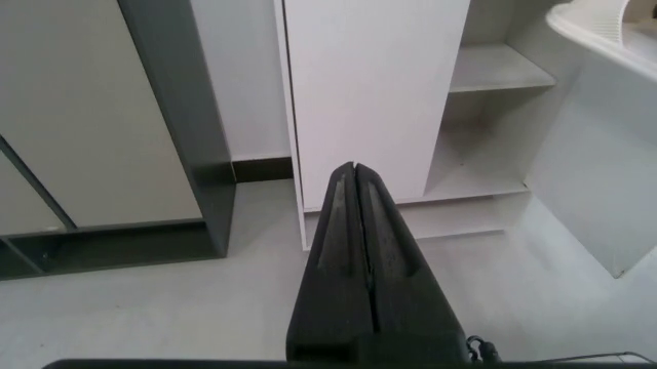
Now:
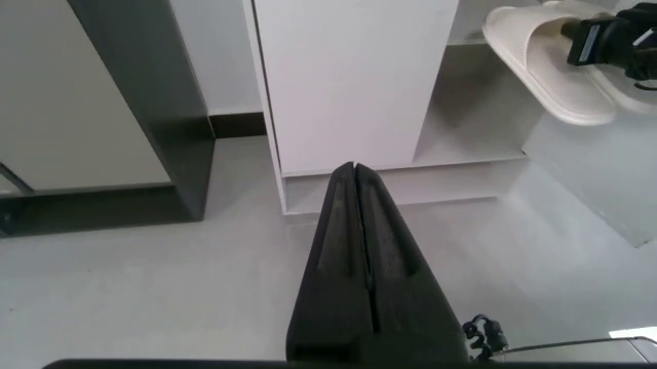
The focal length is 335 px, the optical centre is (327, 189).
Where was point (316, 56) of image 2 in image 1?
[338, 101]
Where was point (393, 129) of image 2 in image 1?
[405, 164]
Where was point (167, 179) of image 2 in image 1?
[199, 215]
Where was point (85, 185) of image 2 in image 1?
[123, 221]
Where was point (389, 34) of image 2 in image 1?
[400, 81]
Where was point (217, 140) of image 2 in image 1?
[238, 185]
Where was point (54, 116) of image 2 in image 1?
[108, 156]
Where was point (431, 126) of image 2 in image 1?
[438, 164]
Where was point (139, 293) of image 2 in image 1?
[165, 328]
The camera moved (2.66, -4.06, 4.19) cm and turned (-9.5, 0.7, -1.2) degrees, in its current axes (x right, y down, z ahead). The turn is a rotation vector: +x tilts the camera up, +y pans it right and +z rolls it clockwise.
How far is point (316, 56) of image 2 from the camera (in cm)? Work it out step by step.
Match in image 1: (338, 101)
Lens distortion: small
Corrected for the turn = (338, 101) rotated by (9.5, -0.7, 1.2) degrees = (337, 39)
Parallax in x = 337 - 316 = 21 px
Pixels from centre = 337 - 327 = 10 px
Depth = (focal length · move right - pixels from centre · move ahead) / parallax = (335 · 2.66 - 10 · 4.19) / 21 = (891.1 - 41.9) / 21 = 849.2 / 21 = 40.4 cm
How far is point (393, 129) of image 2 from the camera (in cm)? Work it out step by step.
Match in image 1: (405, 164)
Lens distortion: small
Corrected for the turn = (405, 164) rotated by (9.5, -0.7, 1.2) degrees = (404, 109)
Parallax in y = 109 - 129 = -20 px
Pixels from centre = 109 - 189 = -80 px
Depth = (focal length · move down - pixels from centre · move ahead) / parallax = (335 · (-4.06) - (-80) · 4.19) / (-20) = (-1360.1 - (-335.2)) / (-20) = -1024.9 / (-20) = 51.2 cm
